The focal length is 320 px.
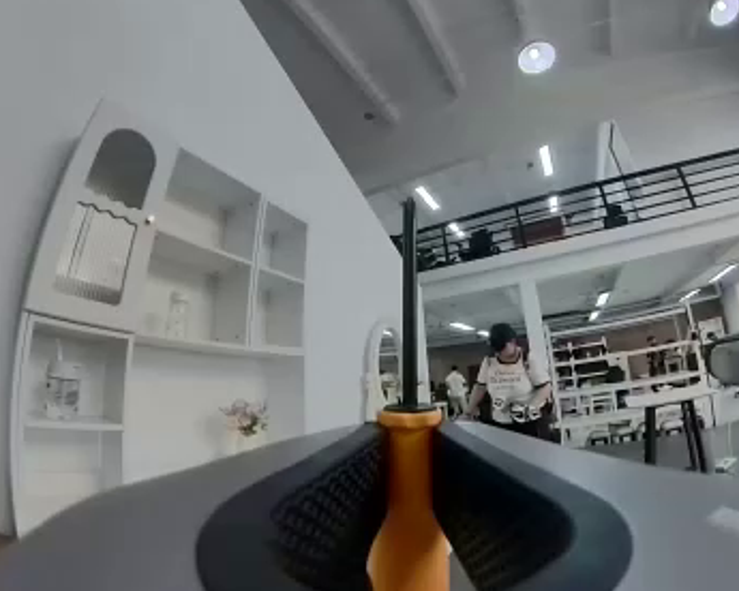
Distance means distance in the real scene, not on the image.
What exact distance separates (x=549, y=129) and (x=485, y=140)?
1.143 meters

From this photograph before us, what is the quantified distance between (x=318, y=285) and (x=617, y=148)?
19.121 feet

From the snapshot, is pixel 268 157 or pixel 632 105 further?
pixel 632 105

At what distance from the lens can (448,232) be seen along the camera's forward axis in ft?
17.103

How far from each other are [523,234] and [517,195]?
7.164 ft

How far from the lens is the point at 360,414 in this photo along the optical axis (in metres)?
1.989

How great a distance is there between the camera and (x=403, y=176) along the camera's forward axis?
566.9cm

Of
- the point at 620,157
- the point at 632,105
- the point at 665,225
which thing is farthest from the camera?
the point at 620,157

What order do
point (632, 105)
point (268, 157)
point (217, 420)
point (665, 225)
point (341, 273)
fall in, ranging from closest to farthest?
point (217, 420) < point (268, 157) < point (341, 273) < point (665, 225) < point (632, 105)

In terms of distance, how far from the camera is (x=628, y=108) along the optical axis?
12.641 ft

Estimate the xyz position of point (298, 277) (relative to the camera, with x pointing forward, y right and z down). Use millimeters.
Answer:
(1425, -314, -79)

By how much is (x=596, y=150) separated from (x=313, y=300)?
6.397 metres

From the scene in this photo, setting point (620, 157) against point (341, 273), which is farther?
point (620, 157)

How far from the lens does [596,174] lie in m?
5.414

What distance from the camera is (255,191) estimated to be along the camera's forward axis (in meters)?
1.233

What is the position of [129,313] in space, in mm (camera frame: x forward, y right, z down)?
(770, -637, 56)

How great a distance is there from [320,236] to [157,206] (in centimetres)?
111.3

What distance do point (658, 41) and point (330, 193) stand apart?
20.560 ft

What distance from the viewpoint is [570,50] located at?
383.0 cm

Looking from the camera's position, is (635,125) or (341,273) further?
(635,125)

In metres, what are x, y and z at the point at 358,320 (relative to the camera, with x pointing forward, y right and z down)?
(2.148, -0.072, 0.164)

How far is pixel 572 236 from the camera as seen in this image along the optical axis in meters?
3.884

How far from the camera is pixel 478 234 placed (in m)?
4.890
